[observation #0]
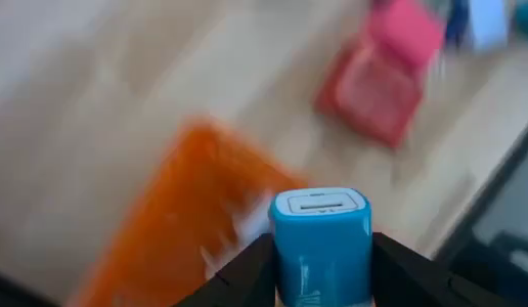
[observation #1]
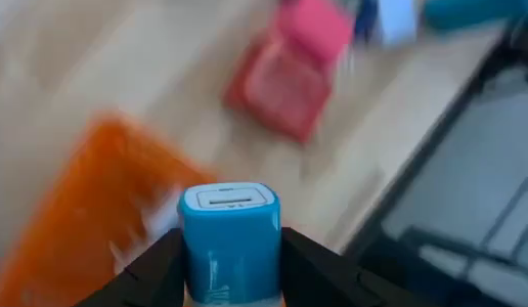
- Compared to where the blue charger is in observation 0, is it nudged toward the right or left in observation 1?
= left
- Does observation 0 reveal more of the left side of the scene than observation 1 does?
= yes
